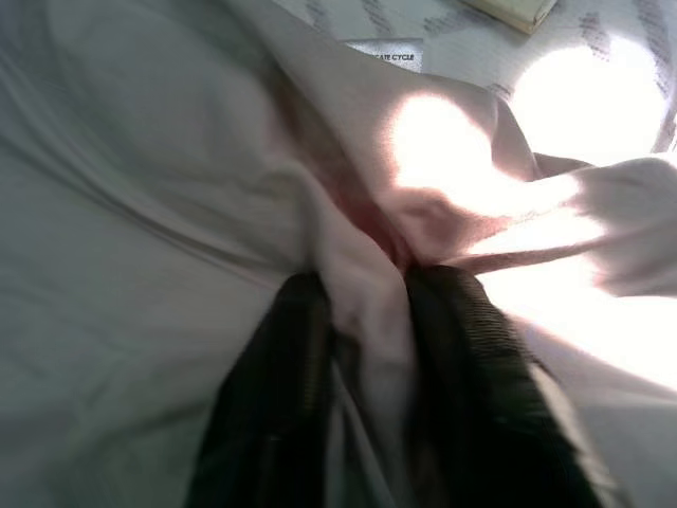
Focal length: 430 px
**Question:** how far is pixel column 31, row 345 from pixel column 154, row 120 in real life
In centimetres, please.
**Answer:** about 5.6 centimeters

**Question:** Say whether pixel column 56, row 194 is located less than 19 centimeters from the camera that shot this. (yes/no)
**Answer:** yes

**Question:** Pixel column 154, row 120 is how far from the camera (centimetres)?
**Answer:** about 10.0 centimeters

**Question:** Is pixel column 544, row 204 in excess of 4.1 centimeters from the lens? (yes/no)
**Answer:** yes

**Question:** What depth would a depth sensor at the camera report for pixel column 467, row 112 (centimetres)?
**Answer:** about 8.8 centimeters

